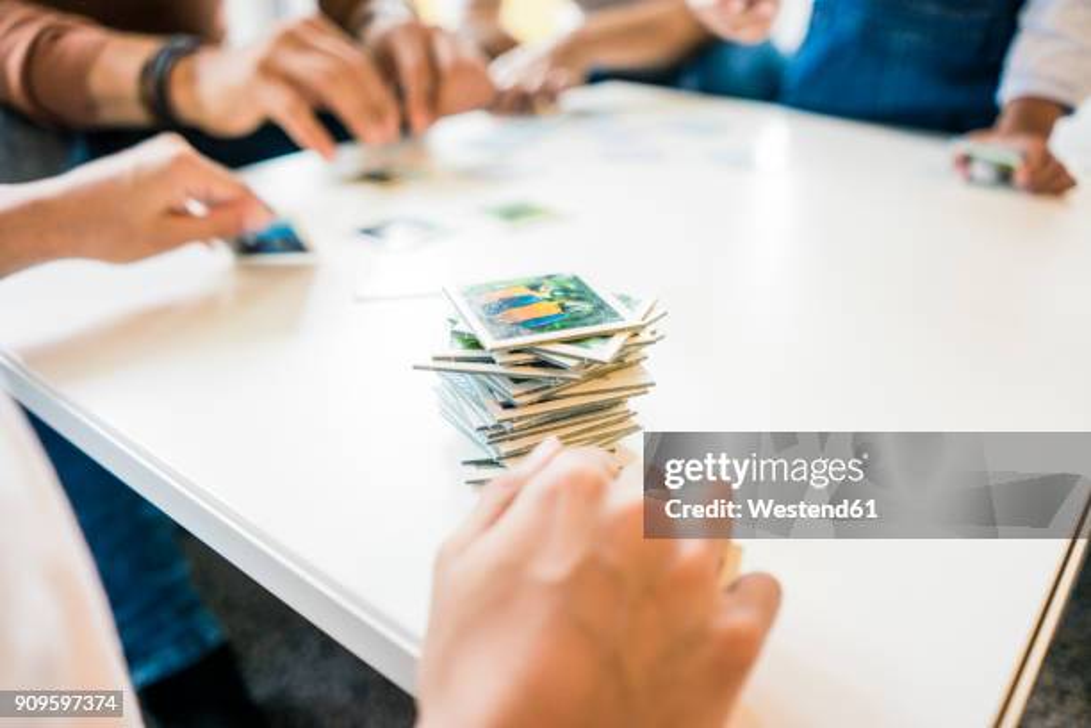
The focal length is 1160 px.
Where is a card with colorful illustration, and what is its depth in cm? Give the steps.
Position in the image: (539, 311)
Opposite edges: (455, 307), (639, 318)
Span in the image = sqrt((639 - 455)**2 + (318 - 307)**2) = 184 px
True span ~ 7.4 cm
Distance = focal length * true span / span in the image = 1160 * 7.4 / 184 = 46.7 cm
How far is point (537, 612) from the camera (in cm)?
36.1
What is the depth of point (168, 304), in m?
0.59
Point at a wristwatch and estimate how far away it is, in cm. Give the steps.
Position in the image: (163, 77)
Opposite edges: (152, 118), (177, 36)
Span in the image = sqrt((177 - 152)**2 + (118 - 36)**2) = 86 px
True span ~ 5.5 cm
Distance = focal length * true span / span in the image = 1160 * 5.5 / 86 = 74.2 cm
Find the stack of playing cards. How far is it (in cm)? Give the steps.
Position in the image: (542, 366)
Opposite edges: (441, 397), (656, 330)
Span in the image = sqrt((656 - 441)**2 + (397 - 330)**2) = 225 px
True span ~ 8.9 cm
Distance = focal length * true span / span in the image = 1160 * 8.9 / 225 = 45.9 cm
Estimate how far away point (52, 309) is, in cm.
58.0
